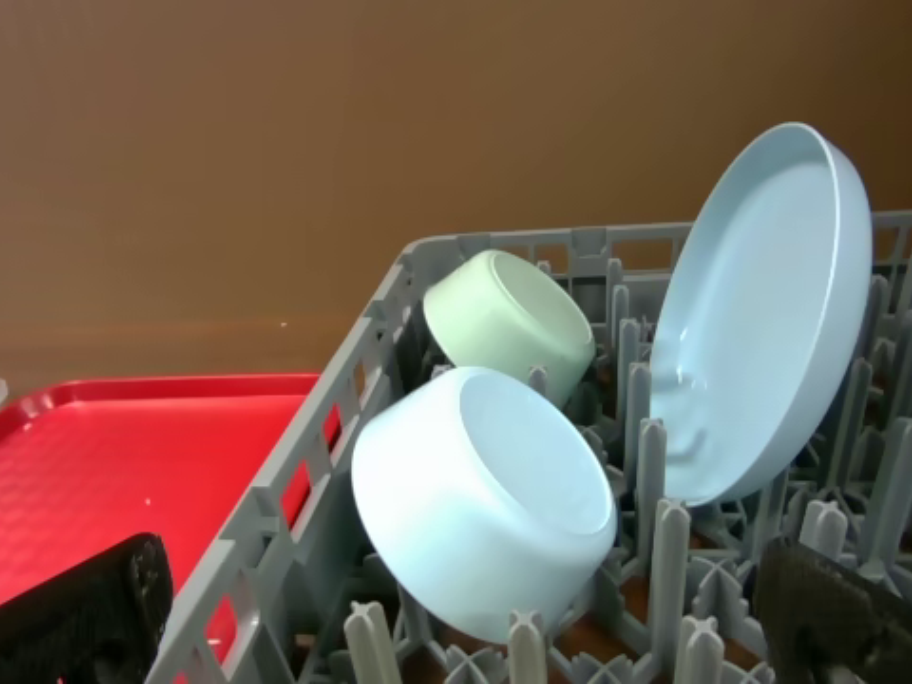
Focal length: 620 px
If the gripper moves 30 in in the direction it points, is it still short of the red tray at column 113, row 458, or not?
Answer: no
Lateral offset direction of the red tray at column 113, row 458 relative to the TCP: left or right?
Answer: Left, I think.
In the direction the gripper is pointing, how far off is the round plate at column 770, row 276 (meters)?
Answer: 0.234 m from the fingertips.
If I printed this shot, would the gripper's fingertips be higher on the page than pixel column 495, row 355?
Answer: No.
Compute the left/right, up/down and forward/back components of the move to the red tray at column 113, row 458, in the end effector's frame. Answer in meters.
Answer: In the gripper frame, the offset from the fingertips to the red tray at column 113, row 458 is 0.258 m left, 0.193 m down and 0.298 m forward.
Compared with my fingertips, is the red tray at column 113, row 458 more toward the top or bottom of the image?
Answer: The red tray at column 113, row 458 is nearer the top of the image than the fingertips.
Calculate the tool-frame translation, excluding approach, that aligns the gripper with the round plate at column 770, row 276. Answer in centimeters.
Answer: It's 15.8 cm right and 3.1 cm down in the gripper's frame.
